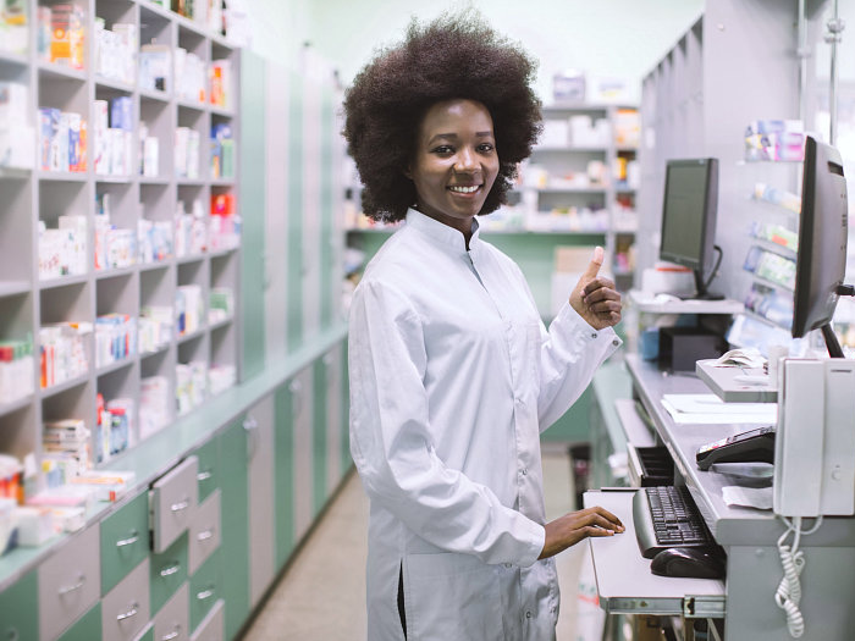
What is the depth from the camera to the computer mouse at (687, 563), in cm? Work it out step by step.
Opposite edges: (650, 562), (725, 564)
Physical size across the line of sight ≈ 13.9 cm
Size in the image = √((725 − 650)² + (564 − 562)²) = 75 px
Focal length ≈ 990 px
Distance = focal length × physical size / size in the image = 990 × 13.9 / 75 = 183.5 cm
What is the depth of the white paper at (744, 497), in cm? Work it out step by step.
Opposite edges: (722, 496), (772, 499)
Physical size across the line of sight ≈ 9.5 cm
Size in the image = √((772 − 722)² + (499 − 496)²) = 50 px
Distance = focal length × physical size / size in the image = 990 × 9.5 / 50 = 188.1 cm
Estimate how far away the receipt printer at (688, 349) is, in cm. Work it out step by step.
Opposite edges: (658, 348), (727, 348)
Physical size across the line of sight ≈ 24.7 cm
Size in the image = 727 − 658 = 69 px
Distance = focal length × physical size / size in the image = 990 × 24.7 / 69 = 354.4 cm
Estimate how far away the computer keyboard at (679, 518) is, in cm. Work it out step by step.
Opposite edges: (635, 535), (704, 520)
Physical size across the line of sight ≈ 14.5 cm
Size in the image = √((704 − 635)² + (535 − 520)²) = 71 px
Distance = focal length × physical size / size in the image = 990 × 14.5 / 71 = 202.2 cm
